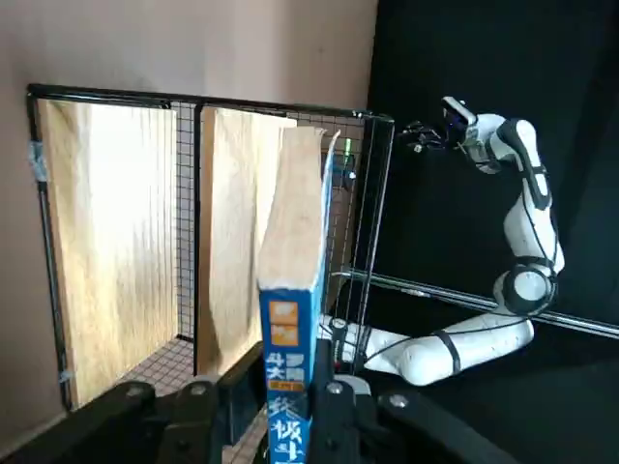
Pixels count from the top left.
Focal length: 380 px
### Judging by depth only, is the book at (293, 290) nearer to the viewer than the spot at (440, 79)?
Yes.

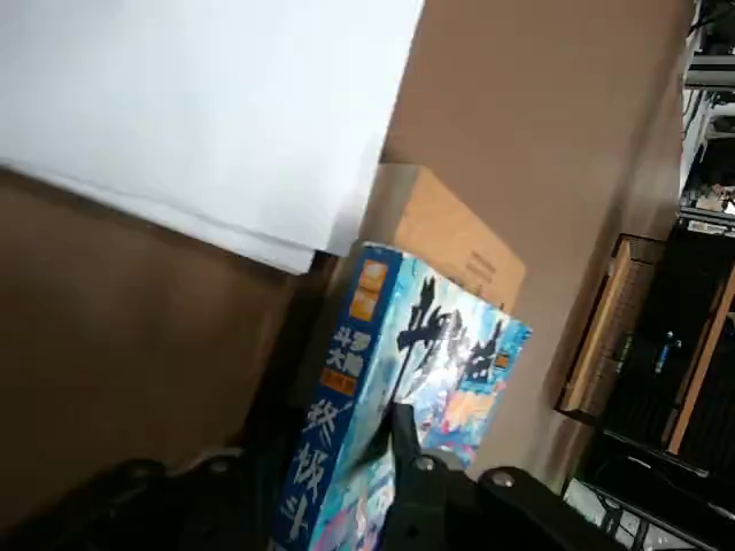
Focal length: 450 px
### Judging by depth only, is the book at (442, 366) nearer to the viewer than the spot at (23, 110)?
No.

